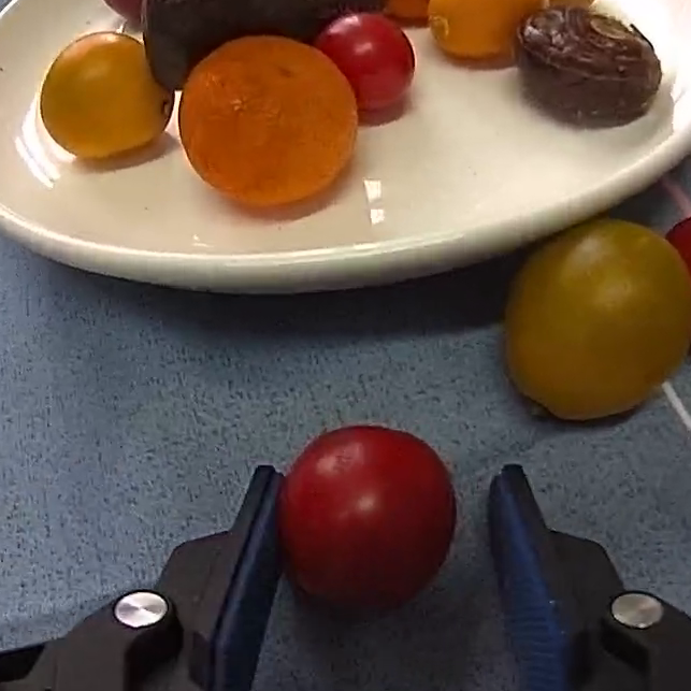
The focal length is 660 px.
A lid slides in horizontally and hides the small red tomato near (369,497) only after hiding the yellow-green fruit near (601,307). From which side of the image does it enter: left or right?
right
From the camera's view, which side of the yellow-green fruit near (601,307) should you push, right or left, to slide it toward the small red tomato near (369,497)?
right
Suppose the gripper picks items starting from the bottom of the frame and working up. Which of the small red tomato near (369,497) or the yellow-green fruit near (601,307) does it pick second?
the yellow-green fruit
